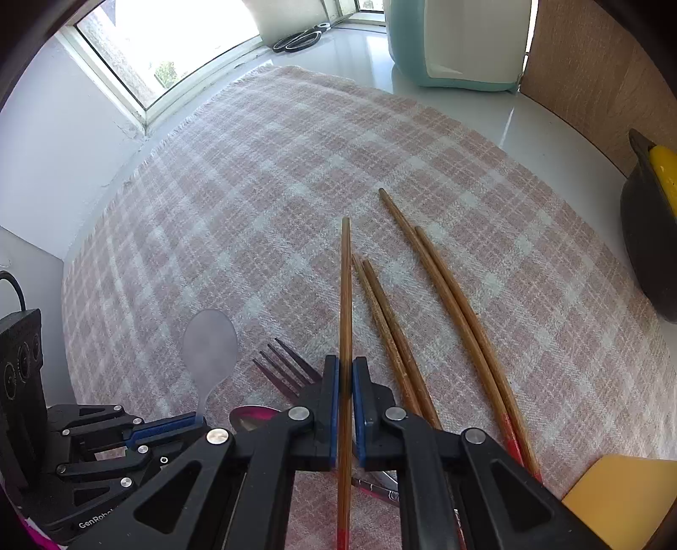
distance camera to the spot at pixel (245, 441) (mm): 68
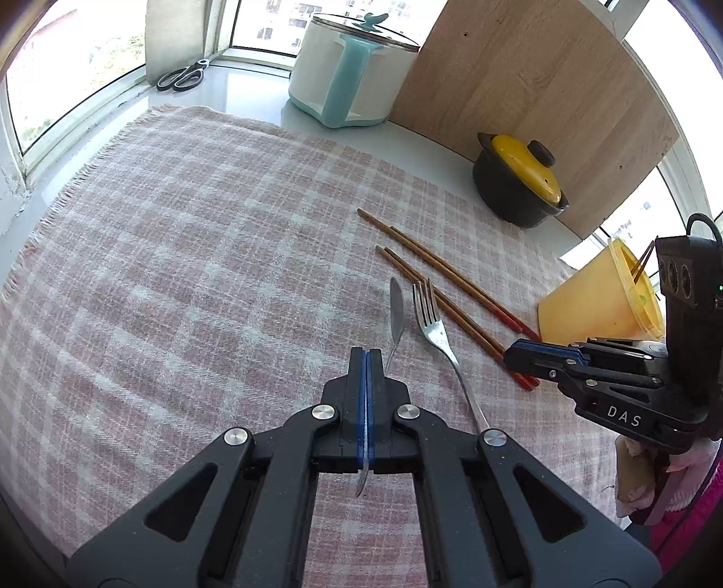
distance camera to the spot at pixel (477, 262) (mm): 305
